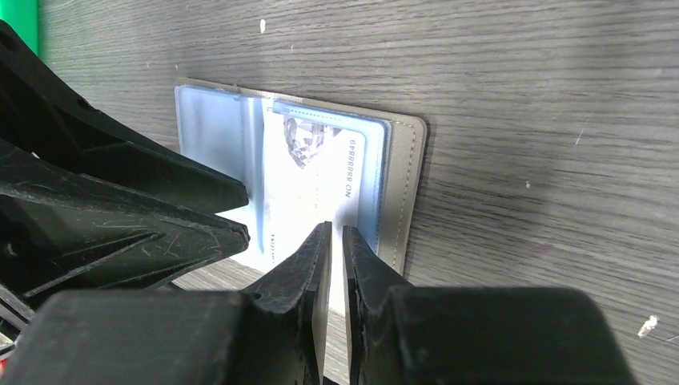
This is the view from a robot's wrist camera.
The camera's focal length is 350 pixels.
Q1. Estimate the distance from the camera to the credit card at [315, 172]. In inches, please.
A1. 6.0 inches

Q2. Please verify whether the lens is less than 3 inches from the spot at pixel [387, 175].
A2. no

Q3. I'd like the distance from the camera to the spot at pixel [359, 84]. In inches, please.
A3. 5.6 inches

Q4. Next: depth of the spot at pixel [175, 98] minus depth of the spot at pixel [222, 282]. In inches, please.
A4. -1.5 inches

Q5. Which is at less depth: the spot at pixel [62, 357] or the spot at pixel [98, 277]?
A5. the spot at pixel [62, 357]

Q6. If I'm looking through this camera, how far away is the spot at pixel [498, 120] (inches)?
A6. 4.5 inches

